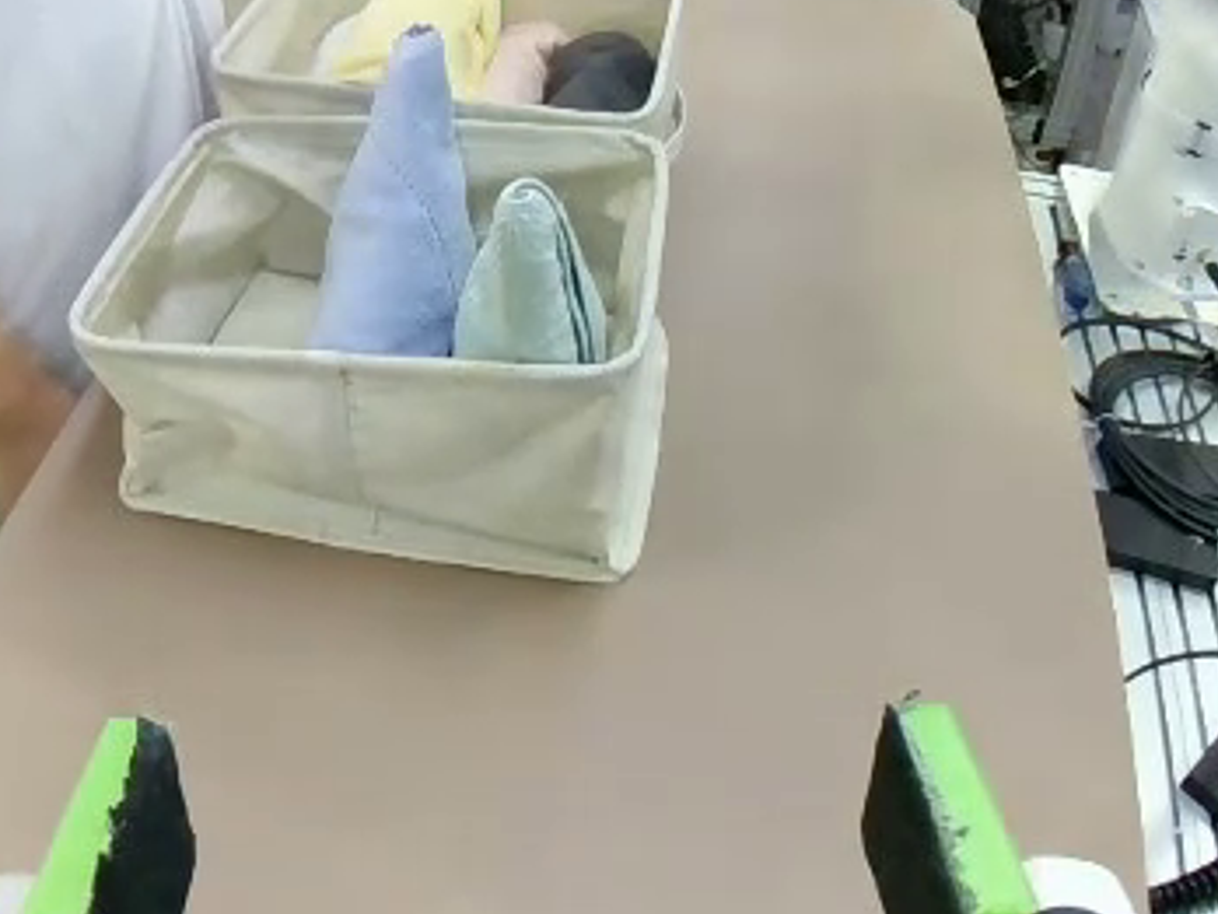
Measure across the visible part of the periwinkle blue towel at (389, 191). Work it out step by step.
True span: about 6.5 cm
Edge pixels: (346, 184), (466, 206)
Apparent span = sqrt((466 - 346)^2 + (206 - 184)^2) = 122 px
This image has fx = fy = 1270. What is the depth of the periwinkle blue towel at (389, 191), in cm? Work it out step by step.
Depth = focal length * true span / apparent span = 1270 * 6.5 / 122 = 67.7 cm
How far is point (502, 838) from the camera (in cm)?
52.8
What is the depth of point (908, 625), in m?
0.61
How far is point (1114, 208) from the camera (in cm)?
107.3
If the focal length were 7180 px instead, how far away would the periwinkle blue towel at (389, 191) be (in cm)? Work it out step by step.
Depth = focal length * true span / apparent span = 7180 * 6.5 / 122 = 382.5 cm
